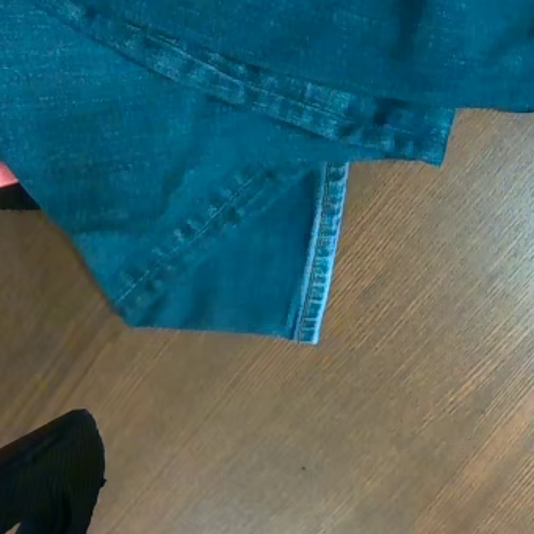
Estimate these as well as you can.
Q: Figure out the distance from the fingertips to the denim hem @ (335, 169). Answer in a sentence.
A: Distance is 19.8 cm.
